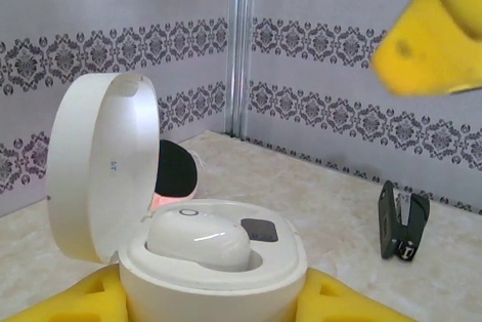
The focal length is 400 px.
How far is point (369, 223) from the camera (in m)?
0.570
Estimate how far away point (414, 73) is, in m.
0.098
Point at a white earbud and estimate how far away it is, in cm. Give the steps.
Pixel: (209, 240)
Opposite edges: (151, 225), (250, 251)
Size in the image = sqrt((250 - 151)**2 + (251 - 225)**2) = 102 px
True size ~ 2.2 cm
Distance from the camera = focal length * true size / size in the image = 400 * 2.2 / 102 = 8.6 cm
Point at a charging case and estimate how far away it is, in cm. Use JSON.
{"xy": [198, 312], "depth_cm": 7.4}
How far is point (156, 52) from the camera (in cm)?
71.5
